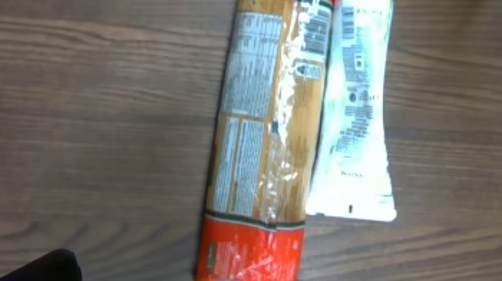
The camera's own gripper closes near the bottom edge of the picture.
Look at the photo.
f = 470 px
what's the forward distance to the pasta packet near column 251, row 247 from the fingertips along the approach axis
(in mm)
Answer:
207 millimetres.
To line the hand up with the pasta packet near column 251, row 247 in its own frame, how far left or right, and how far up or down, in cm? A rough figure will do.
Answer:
Left 5 centimetres, down 18 centimetres.
